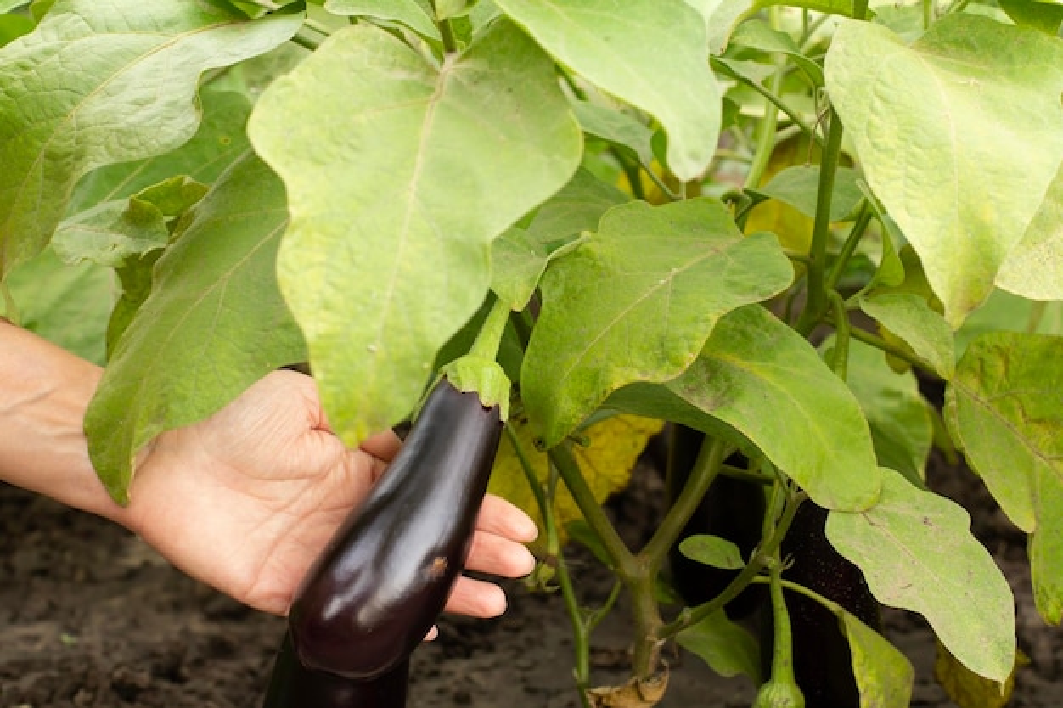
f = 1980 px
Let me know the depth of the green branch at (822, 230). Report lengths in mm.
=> 924mm
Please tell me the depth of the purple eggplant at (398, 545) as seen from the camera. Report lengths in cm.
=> 80.4cm
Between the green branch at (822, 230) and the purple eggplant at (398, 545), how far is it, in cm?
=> 26.3cm
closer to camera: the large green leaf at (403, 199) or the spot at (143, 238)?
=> the large green leaf at (403, 199)
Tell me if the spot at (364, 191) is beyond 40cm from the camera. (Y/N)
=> Y
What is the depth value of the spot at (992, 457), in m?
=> 0.932m
